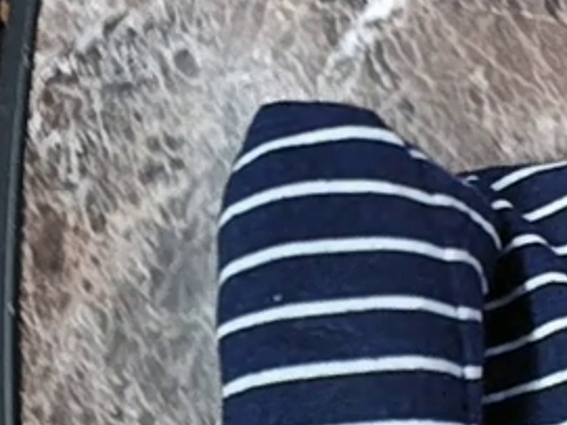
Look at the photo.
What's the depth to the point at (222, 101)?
5.2 inches.
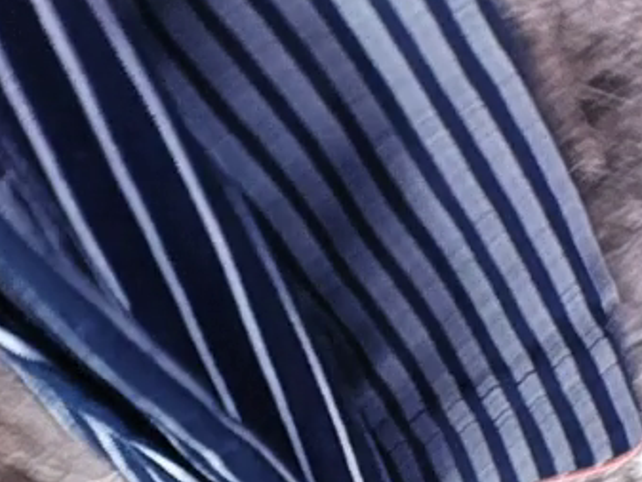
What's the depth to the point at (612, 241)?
4.2 inches.
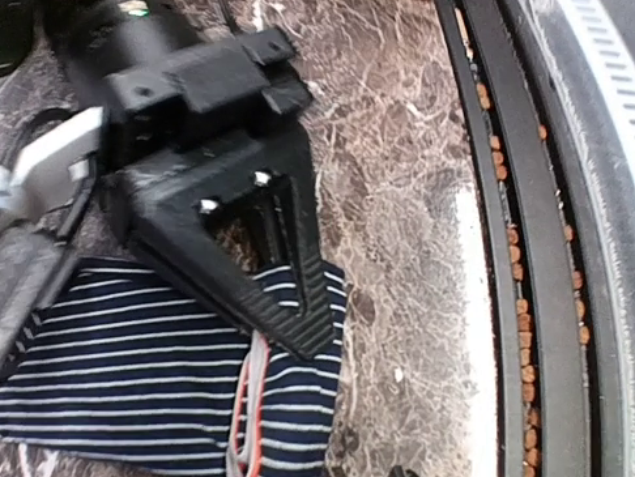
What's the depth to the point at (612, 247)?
7.1 inches.
